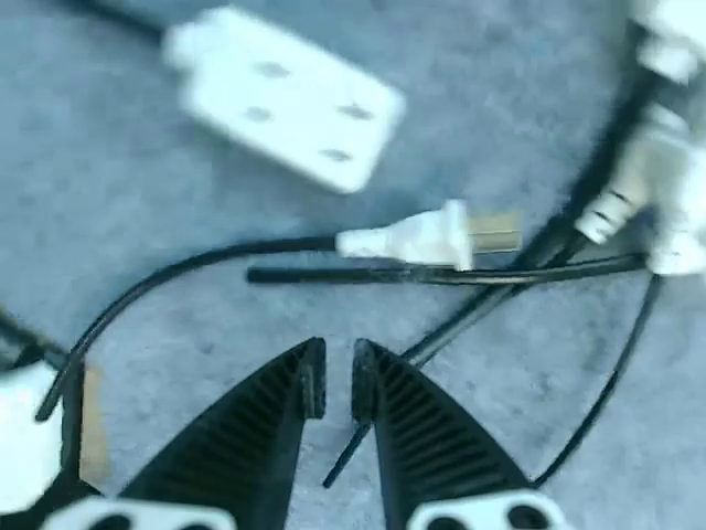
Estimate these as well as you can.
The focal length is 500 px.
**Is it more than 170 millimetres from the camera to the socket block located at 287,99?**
No

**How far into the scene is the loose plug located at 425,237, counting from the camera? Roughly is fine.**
147 millimetres

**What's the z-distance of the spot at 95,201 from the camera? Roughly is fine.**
154 millimetres

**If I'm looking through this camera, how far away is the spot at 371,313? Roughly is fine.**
169 millimetres

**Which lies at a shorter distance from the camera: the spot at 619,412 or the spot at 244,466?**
The spot at 244,466

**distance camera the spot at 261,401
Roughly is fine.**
104 millimetres

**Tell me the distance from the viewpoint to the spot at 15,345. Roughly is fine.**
168 millimetres

